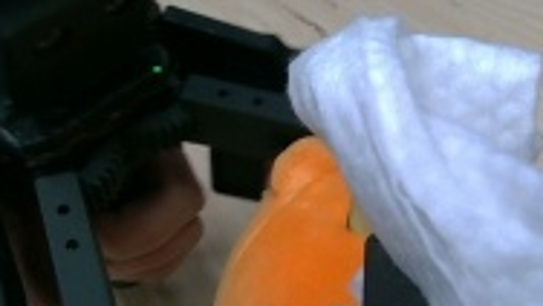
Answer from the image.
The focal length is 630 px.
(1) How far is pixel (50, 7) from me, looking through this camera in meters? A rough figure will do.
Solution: 0.16
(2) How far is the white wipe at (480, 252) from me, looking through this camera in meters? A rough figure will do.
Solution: 0.06
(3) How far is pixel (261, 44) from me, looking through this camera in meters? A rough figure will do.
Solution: 0.20
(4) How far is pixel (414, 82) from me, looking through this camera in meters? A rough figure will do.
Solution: 0.08
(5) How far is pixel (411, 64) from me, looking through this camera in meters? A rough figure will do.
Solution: 0.08
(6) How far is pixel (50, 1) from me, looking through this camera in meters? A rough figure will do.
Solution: 0.16
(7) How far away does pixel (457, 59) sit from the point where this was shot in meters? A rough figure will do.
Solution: 0.08
